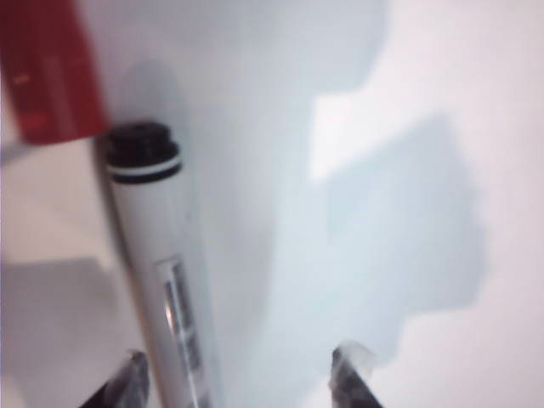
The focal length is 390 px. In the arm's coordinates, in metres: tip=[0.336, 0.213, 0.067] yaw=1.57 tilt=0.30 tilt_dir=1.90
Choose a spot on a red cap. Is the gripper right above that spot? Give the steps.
Red cap: at (50, 76)
Spot straight below the gripper: (224, 285)
Error right in the image ≈ -0.032 m
Error up in the image ≈ 0.065 m
Image right, in the arm's axes = (cos(yaw), sin(yaw)) = (cos(1.57), sin(1.57)) = (0.001, 1.000)
Image up, in the arm's axes = (-sin(yaw), cos(yaw)) = (-1.000, 0.001)
Move = error right × image right + error up × image up = -0.032 × (0.001, 1.000) + 0.065 × (-1.000, 0.001) = (-0.065, -0.032) m
New position = tip + move = (0.336, 0.213) + (-0.065, -0.032) = (0.271, 0.181) m
Distance to move = √((-0.065)² + (-0.032)²) = 0.072 m
Lined up (within 0.02 m)? 0.072 ≥ 0.02, so no
